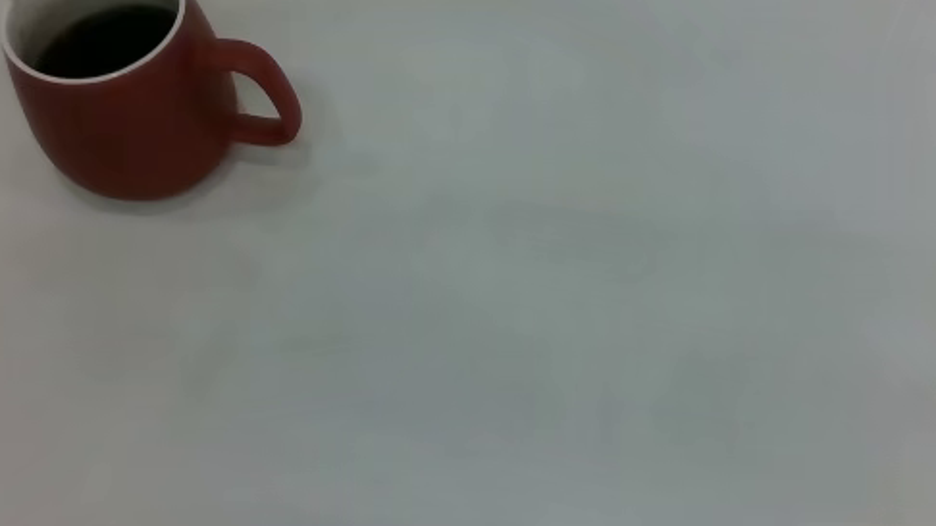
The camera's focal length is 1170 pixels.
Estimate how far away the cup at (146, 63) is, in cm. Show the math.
Physical span ≈ 9.4 cm
Endpoints: (27, 119), (213, 33)
Apparent span = √((213 - 27)² + (119 - 33)²) = 205 px
Distance = focal length × physical span / apparent span = 1170 × 9.4 / 205 = 53.6 cm
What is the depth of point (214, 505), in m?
0.50
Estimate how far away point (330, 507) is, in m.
0.50
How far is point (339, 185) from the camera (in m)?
0.58
